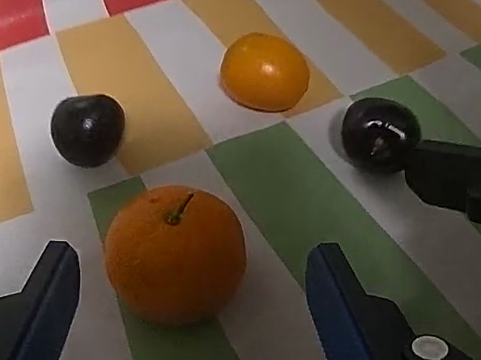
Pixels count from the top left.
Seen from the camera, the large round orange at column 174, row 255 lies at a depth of 124 millimeters.
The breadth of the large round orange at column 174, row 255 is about 39 millimeters.
